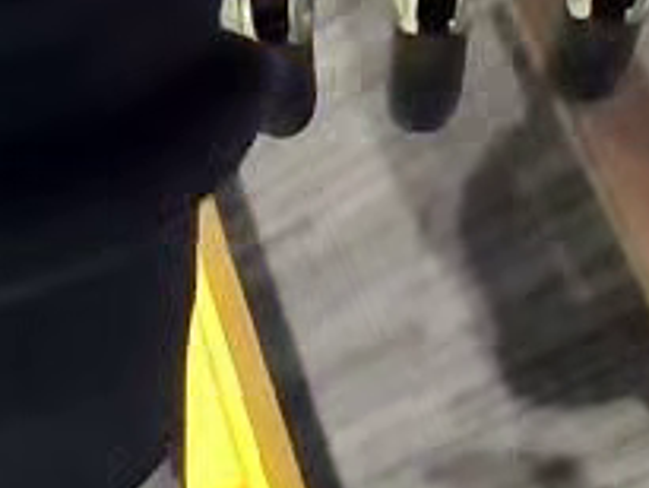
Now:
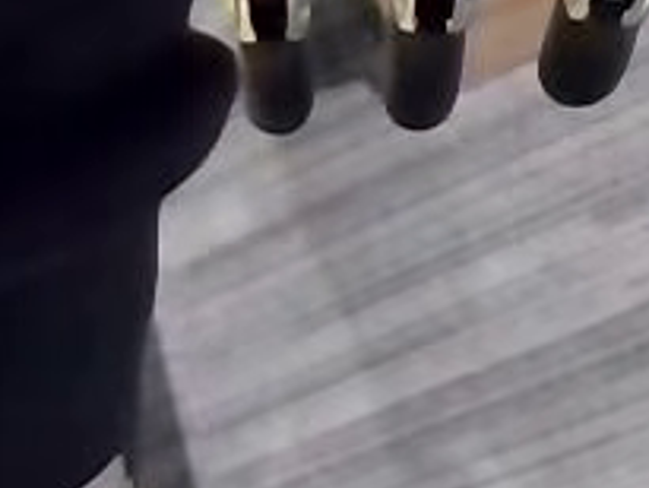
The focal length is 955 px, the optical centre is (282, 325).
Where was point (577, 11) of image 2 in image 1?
on the gripper
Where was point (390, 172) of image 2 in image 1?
out of view
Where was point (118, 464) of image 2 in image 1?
on the gripper
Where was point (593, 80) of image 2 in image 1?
on the gripper
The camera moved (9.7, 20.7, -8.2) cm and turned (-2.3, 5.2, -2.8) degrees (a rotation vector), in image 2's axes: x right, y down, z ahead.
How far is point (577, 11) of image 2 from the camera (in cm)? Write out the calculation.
Same point in image 1: it moves with the camera, so can't triangulate
Estimated depth ≈ 16.4 cm
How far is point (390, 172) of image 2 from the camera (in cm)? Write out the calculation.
Same point in image 1: out of view, so can't triangulate
Estimated depth ≈ 67.5 cm
